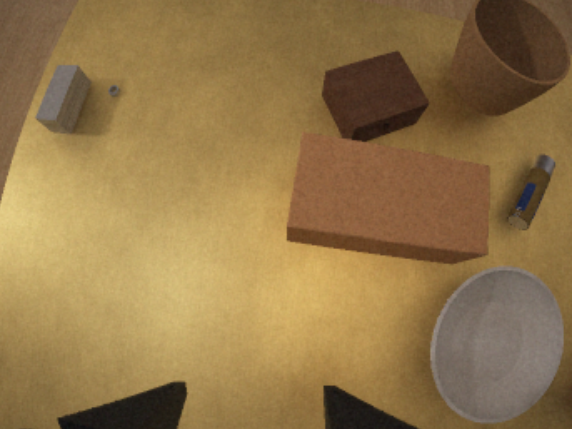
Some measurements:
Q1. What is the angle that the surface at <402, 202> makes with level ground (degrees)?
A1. 0

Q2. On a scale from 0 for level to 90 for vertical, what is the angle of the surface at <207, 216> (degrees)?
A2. 0

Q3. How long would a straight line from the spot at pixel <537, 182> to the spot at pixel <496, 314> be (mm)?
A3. 116

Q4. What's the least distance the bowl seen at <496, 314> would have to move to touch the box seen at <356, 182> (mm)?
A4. 12

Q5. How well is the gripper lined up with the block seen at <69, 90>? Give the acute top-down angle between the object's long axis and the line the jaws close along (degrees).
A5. 81

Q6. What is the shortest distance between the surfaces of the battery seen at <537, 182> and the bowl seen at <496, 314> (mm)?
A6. 42

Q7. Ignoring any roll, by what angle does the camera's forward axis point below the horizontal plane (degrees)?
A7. 77

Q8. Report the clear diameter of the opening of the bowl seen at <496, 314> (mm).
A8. 113

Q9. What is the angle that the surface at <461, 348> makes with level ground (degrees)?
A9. 1

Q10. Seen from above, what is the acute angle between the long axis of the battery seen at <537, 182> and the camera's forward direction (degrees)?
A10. 39

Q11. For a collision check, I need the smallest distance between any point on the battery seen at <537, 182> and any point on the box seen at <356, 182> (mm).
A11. 47

